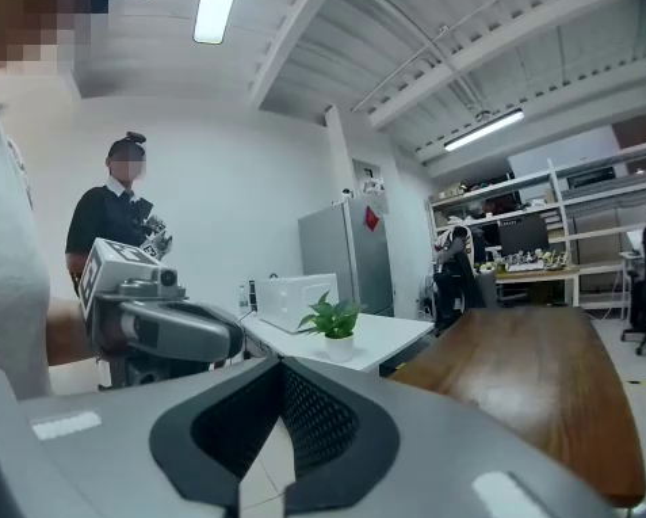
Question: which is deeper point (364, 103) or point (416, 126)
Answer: point (416, 126)

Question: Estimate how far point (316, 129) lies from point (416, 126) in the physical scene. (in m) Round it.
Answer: 1.7 meters

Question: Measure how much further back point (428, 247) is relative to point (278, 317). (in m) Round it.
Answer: 2.3 meters

